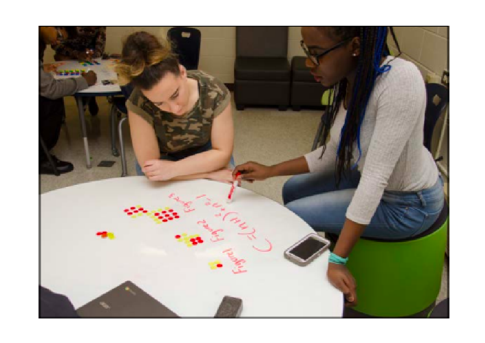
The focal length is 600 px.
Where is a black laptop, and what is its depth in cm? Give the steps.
Location: (125, 304)
Edges: (77, 309), (178, 316)
Span in the image = sqrt((178 - 77)^2 + (316 - 309)^2) = 101 px
Physical span ≈ 28.6 cm
Distance from the camera = focal length * physical span / span in the image = 600 * 28.6 / 101 = 169.9 cm
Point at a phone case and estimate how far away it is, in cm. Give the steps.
Location: (312, 256)
Edges: (287, 259), (329, 240)
Span in the image = sqrt((329 - 287)^2 + (259 - 240)^2) = 46 px
Physical span ≈ 14.1 cm
Distance from the camera = focal length * physical span / span in the image = 600 * 14.1 / 46 = 183.9 cm
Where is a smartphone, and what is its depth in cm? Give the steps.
Location: (307, 249)
Edges: (286, 258), (328, 240)
Span in the image = sqrt((328 - 286)^2 + (258 - 240)^2) = 46 px
Physical span ≈ 14.2 cm
Distance from the camera = focal length * physical span / span in the image = 600 * 14.2 / 46 = 185.2 cm
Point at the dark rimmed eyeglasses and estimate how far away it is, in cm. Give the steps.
Location: (320, 56)
Edges: (306, 55), (352, 37)
Span in the image = sqrt((352 - 306)^2 + (55 - 37)^2) = 49 px
Physical span ≈ 15.5 cm
Distance from the camera = focal length * physical span / span in the image = 600 * 15.5 / 49 = 189.8 cm
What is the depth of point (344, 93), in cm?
212.9
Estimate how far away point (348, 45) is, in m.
1.844
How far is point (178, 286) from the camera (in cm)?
177.7
